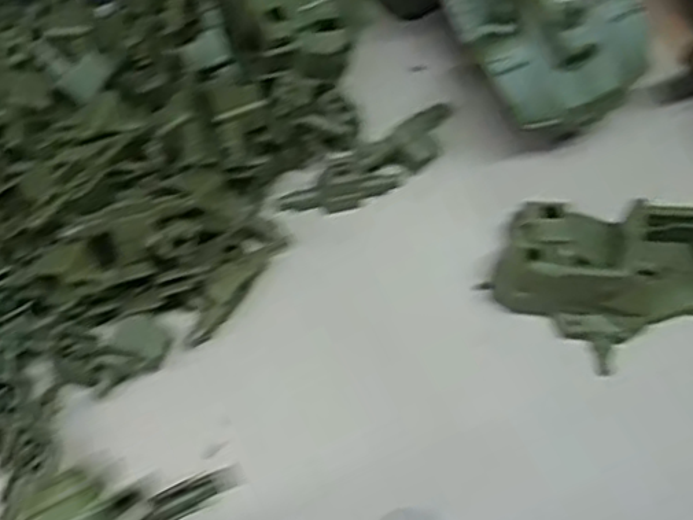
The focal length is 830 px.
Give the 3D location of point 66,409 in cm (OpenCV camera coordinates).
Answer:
(-13.5, 7.2, 37.9)

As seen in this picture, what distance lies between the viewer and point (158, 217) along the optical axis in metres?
0.389

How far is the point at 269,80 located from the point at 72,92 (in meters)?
0.107

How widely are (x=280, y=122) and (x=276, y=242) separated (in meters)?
0.062

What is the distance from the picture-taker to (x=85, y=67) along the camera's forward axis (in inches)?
17.16

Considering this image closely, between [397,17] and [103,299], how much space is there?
27.1 centimetres

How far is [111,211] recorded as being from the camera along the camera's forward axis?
39.6cm

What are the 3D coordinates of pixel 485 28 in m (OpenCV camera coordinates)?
(0.072, -0.127, 0.487)

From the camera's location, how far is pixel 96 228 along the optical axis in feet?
1.246

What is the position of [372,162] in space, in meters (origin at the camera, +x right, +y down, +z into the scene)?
(0.011, -0.052, 0.461)

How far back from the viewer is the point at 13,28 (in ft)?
1.512

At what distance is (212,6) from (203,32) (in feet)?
0.056

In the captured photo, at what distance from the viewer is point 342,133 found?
466 mm

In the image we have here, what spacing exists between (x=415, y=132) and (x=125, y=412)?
0.220 meters

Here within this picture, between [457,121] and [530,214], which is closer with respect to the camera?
[530,214]

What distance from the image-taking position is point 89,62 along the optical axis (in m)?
0.436

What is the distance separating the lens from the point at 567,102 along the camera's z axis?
0.456m

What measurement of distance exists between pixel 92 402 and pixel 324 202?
6.52 inches

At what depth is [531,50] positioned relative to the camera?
0.449 m
